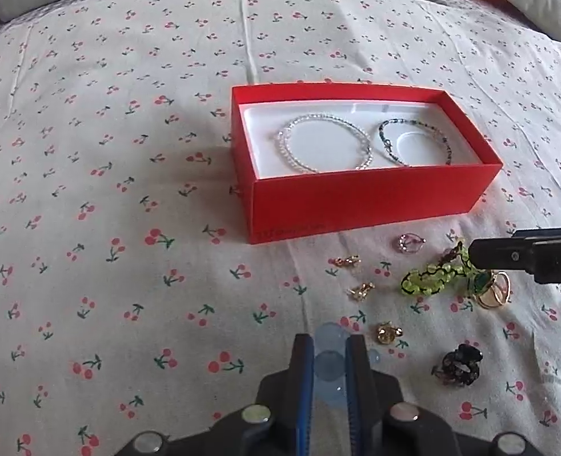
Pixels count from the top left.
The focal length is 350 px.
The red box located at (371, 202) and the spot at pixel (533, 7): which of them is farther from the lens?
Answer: the spot at pixel (533, 7)
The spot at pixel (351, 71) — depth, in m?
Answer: 0.339 m
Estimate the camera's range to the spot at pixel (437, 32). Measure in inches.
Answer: 16.7 in
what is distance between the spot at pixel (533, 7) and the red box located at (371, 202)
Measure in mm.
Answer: 838 mm
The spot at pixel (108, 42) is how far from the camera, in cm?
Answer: 34.0 cm
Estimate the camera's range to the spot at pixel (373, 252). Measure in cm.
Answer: 22.6 cm
